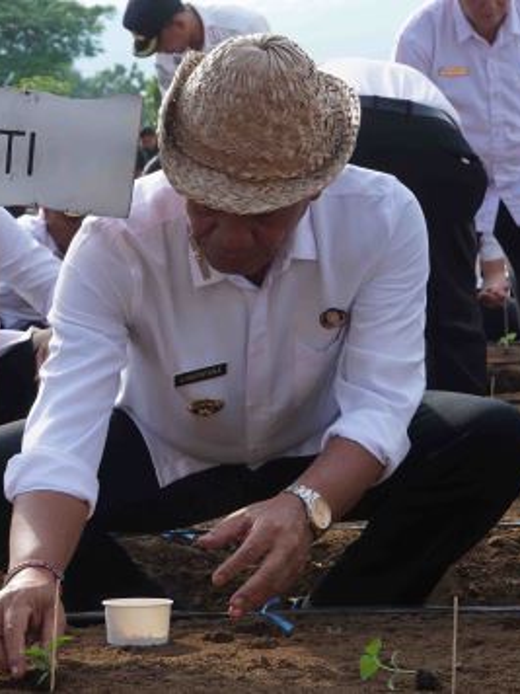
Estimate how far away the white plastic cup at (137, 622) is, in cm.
310.0
